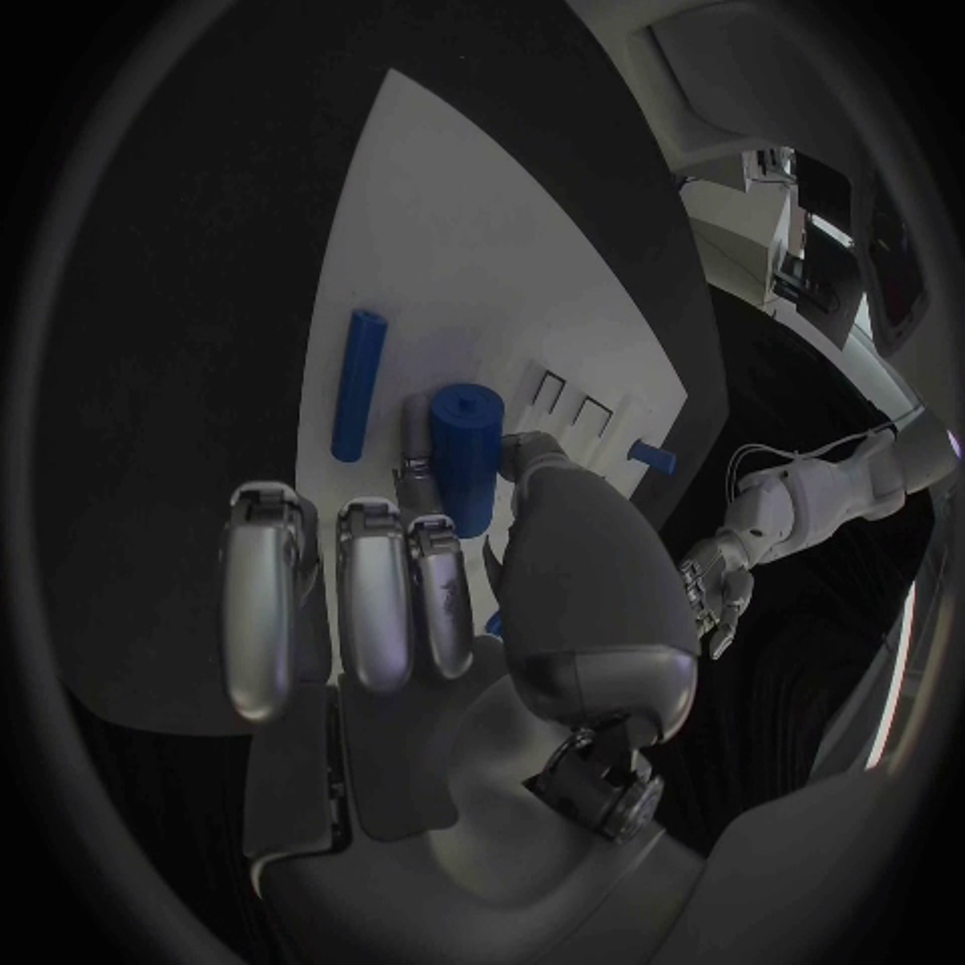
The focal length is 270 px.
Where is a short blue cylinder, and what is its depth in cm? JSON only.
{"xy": [465, 455], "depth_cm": 11.4}
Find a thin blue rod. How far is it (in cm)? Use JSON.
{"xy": [356, 380], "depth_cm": 9.6}
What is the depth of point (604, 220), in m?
0.124
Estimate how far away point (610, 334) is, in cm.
17.1
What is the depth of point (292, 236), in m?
0.069
